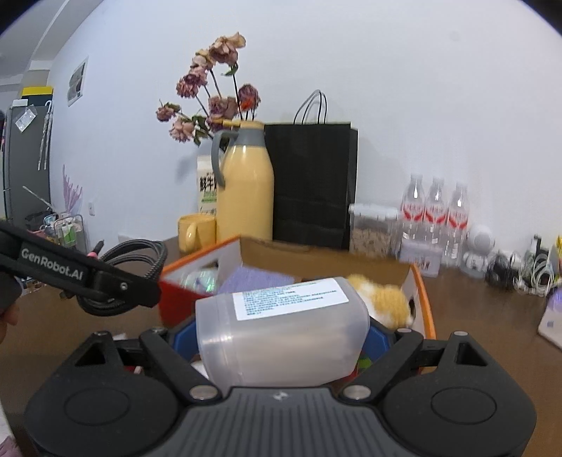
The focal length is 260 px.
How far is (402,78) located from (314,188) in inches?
16.33

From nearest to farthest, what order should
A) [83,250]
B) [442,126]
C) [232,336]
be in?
[232,336] < [442,126] < [83,250]

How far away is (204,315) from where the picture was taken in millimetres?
105

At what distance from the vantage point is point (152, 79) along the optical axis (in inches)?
35.67

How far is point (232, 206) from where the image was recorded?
57.5cm

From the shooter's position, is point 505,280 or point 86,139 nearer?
point 505,280

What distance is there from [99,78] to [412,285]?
1.976 meters

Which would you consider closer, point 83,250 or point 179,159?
point 179,159

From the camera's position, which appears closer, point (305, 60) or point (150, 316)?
point (150, 316)

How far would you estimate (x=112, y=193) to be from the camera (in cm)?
121.7

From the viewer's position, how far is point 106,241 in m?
1.360

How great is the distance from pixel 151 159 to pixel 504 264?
1.346 meters

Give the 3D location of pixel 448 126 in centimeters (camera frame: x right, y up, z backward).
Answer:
(44.1, 33.7, -52.9)

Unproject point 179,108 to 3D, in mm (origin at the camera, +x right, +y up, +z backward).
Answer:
(-323, 457, -686)

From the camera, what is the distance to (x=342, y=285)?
0.122 metres

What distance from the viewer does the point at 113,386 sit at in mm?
50

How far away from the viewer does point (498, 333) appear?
30.5 centimetres

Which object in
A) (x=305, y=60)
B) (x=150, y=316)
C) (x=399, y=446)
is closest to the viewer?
(x=399, y=446)

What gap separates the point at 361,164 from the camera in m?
0.668

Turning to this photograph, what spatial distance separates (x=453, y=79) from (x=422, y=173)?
0.998ft

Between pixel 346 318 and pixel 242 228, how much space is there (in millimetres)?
502

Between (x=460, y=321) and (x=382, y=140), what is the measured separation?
50.1 centimetres

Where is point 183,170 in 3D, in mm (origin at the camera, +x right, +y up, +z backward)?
(-390, 330, -946)
